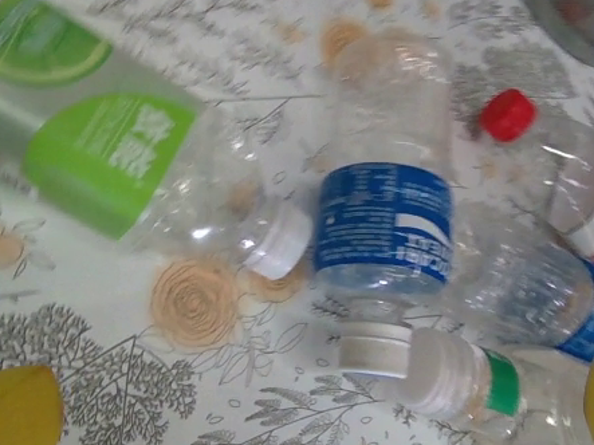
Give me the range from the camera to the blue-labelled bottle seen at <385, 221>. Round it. 0.22 m
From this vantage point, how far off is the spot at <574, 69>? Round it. 0.43 m
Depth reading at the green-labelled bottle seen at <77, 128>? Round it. 0.17 m
